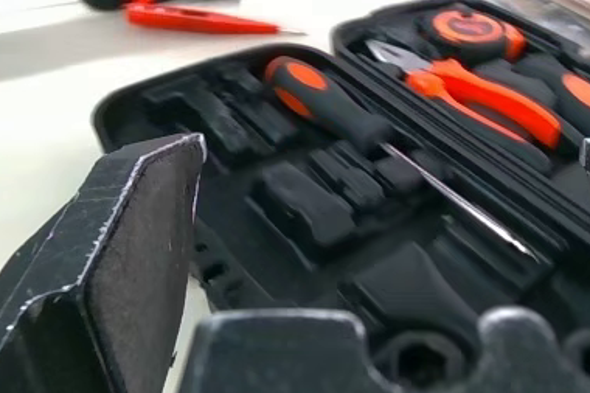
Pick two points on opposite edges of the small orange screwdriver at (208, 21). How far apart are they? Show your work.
Physical span ≈ 10.6 cm
Endpoints: (124, 13), (280, 28)
Apparent span = √((280 − 124)² + (28 − 13)²) = 157 px
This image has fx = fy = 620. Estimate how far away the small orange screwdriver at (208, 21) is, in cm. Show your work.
Depth = focal length × physical span / apparent span = 620 × 10.6 / 157 = 41.9 cm
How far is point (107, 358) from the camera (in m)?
0.062
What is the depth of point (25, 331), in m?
0.056
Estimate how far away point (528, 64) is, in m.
0.382
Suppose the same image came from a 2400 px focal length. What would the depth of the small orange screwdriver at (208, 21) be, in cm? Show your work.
Depth = focal length × physical span / apparent span = 2400 × 10.6 / 157 = 162.0 cm
